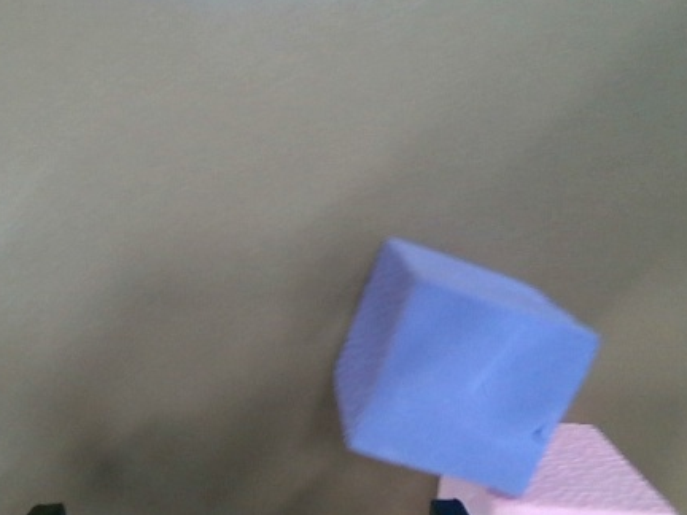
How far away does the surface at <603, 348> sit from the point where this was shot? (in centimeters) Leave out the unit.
25.1

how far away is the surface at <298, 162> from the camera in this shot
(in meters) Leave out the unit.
0.226

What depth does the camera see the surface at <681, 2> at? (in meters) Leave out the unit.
0.223

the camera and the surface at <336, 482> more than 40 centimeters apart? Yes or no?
no

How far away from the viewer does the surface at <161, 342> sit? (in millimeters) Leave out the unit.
238

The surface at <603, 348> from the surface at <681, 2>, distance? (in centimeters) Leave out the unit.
12.7

